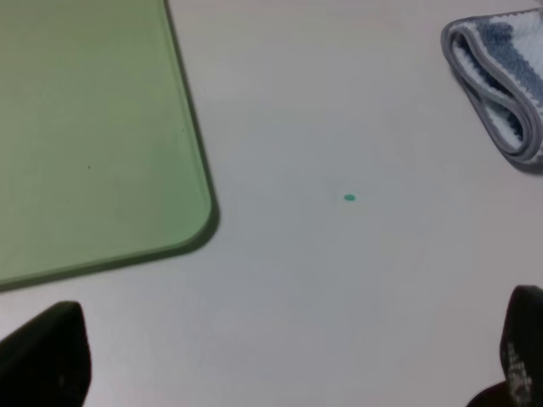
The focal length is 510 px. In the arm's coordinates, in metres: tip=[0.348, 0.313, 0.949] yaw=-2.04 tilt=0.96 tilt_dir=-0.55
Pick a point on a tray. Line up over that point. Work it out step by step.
Tray: pixel (84, 127)
Where the gripper would land: below the image
Offset right in the image ≈ -0.133 m
Offset up in the image ≈ 0.233 m
Image right, in the arm's axes = (cos(yaw), sin(yaw)) = (cos(-2.04), sin(-2.04)) = (-0.452, -0.892)
Image up, in the arm's axes = (-sin(yaw), cos(yaw)) = (0.892, -0.452)
Move = offset right × image right + offset up × image up = -0.133 × (-0.452, -0.892) + 0.233 × (0.892, -0.452) = (0.268, 0.013) m
Target = tip + move = (0.348, 0.313) + (0.268, 0.013) = (0.616, 0.326) m
Length of the move = √(0.268² + 0.013²) = 0.268 m
Lined up to begin with (within 0.02 m)? 0.268 ≥ 0.02, so no
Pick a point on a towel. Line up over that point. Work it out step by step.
Towel: pixel (501, 75)
Where the gripper would land: below the image
Offset right in the image ≈ 0.200 m
Offset up in the image ≈ 0.269 m
Image right, in the arm's axes = (cos(yaw), sin(yaw)) = (cos(-2.04), sin(-2.04)) = (-0.452, -0.892)
Image up, in the arm's axes = (-sin(yaw), cos(yaw)) = (0.892, -0.452)
Move = offset right × image right + offset up × image up = 0.200 × (-0.452, -0.892) + 0.269 × (0.892, -0.452) = (0.150, -0.300) m
Target = tip + move = (0.348, 0.313) + (0.150, -0.300) = (0.498, 0.013) m
Length of the move = √(0.150² + (-0.300)²) = 0.335 m
Lined up to begin with (within 0.02 m)? 0.335 ≥ 0.02, so no
